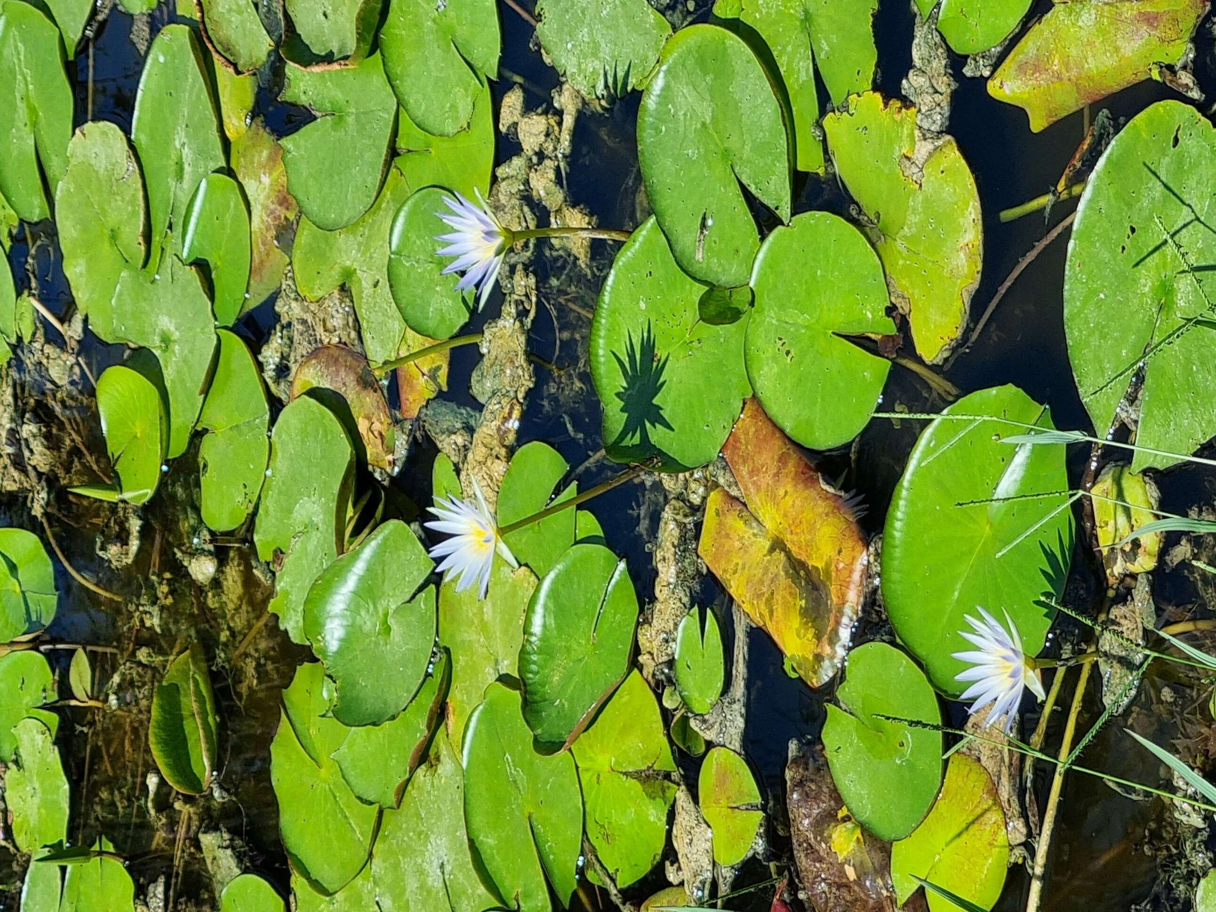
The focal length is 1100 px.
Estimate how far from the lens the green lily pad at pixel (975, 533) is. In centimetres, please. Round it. around 82 cm
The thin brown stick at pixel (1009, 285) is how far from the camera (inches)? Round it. around 33 in
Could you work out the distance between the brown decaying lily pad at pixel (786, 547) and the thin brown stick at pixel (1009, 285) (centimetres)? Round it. around 27 cm
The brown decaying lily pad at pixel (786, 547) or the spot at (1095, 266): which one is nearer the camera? the spot at (1095, 266)
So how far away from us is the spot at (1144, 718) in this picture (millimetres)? around 842 mm
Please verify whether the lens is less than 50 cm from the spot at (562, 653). no
